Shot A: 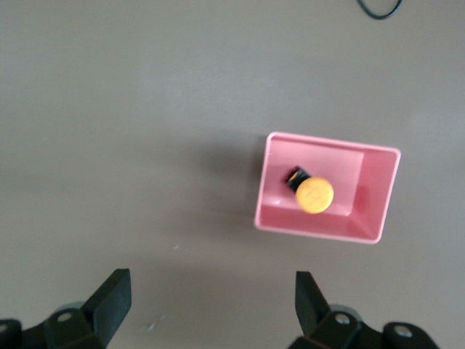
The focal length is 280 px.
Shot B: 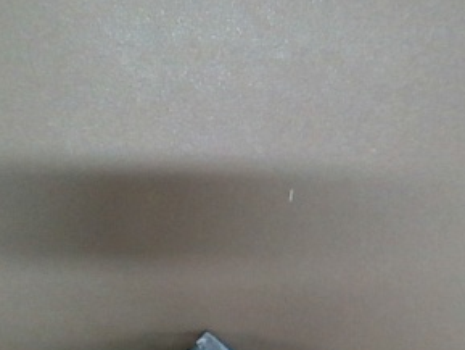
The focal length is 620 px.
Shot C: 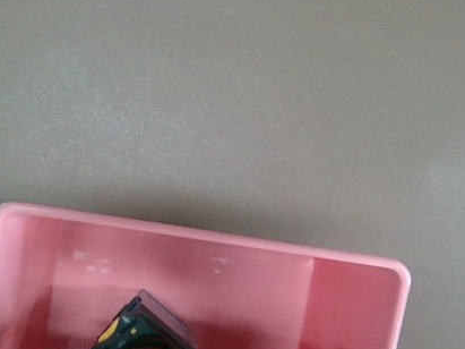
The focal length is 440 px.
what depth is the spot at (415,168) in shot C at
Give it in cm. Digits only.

23.3

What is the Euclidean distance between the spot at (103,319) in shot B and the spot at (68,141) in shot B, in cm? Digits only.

5.9

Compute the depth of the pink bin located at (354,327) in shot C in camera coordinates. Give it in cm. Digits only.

18.2

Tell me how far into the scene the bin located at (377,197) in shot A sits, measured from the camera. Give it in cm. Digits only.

33.3

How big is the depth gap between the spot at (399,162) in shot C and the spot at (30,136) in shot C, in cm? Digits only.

3.3

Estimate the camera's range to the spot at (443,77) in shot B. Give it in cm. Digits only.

20.5

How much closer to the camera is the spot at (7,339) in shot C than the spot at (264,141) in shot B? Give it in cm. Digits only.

5.6

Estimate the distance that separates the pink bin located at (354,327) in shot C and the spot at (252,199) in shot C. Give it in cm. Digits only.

7.4

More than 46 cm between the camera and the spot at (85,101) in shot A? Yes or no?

No

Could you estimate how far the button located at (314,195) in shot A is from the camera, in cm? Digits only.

30.0

